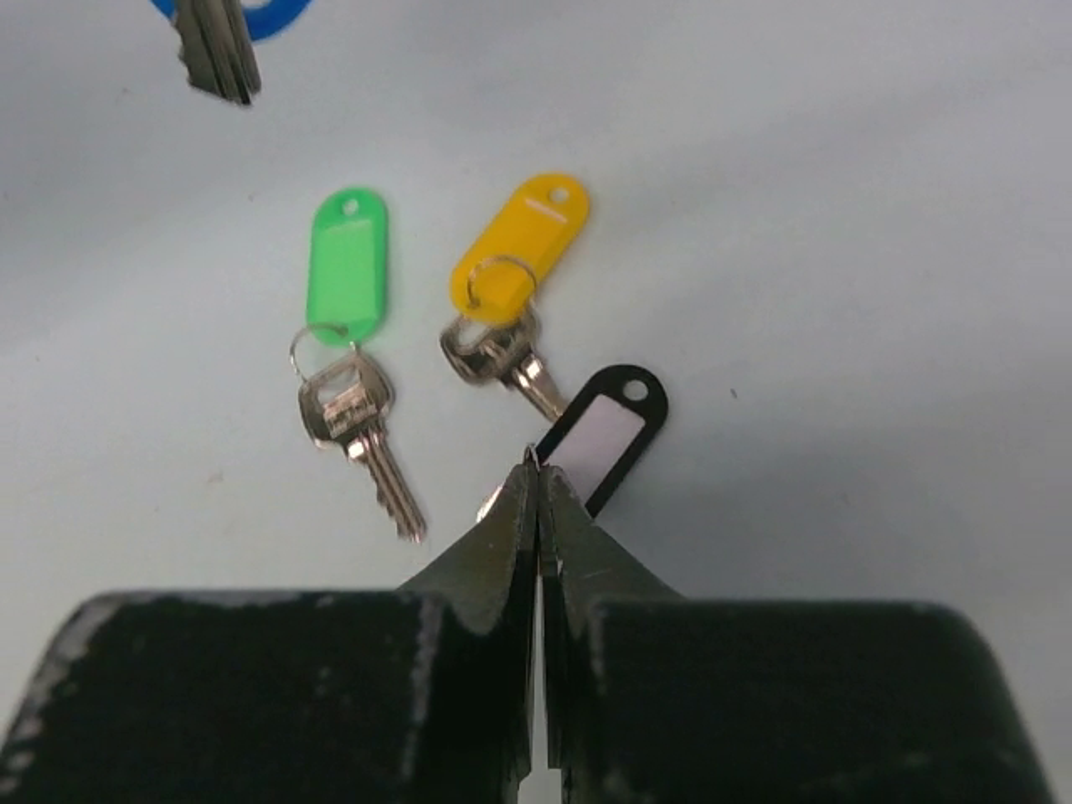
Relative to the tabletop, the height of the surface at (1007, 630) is 0 centimetres.
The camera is 16 centimetres above the tabletop.
